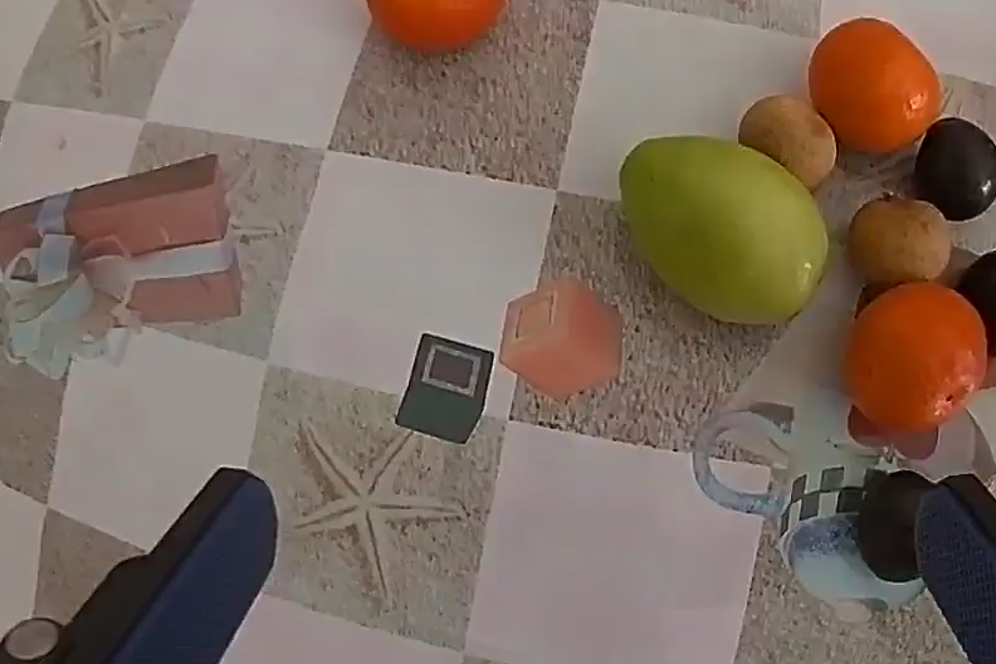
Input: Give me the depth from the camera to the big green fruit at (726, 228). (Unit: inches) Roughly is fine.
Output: The depth is 6 in.
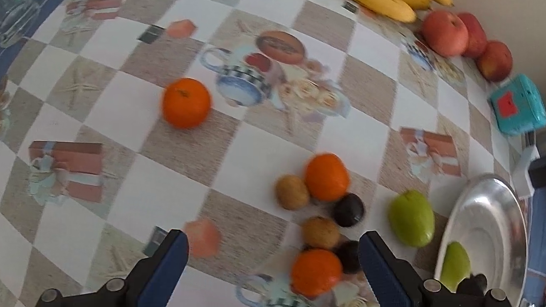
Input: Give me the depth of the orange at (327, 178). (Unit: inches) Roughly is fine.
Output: The depth is 7 in.
